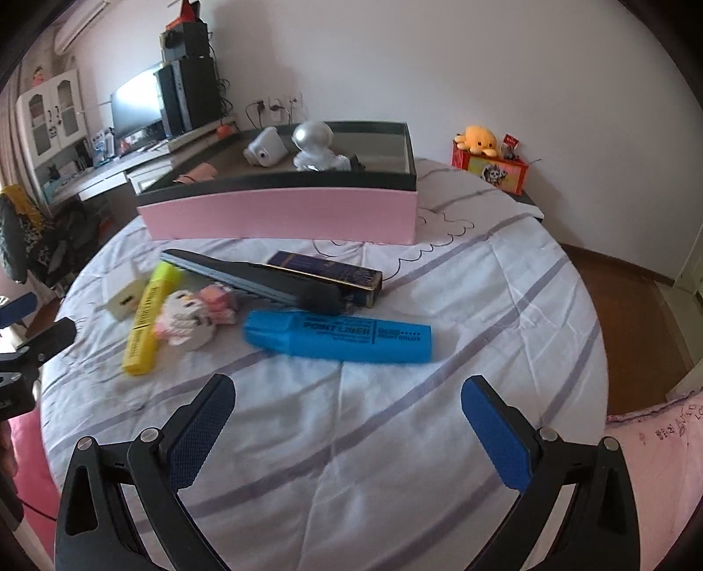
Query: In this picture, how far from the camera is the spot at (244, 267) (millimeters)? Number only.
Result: 154
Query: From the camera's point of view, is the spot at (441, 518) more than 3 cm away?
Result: yes
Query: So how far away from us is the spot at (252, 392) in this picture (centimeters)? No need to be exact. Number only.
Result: 12
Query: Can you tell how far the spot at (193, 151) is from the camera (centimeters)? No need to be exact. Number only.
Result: 86
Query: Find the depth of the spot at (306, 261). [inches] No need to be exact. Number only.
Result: 7
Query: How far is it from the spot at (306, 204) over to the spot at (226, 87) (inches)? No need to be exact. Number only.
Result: 54
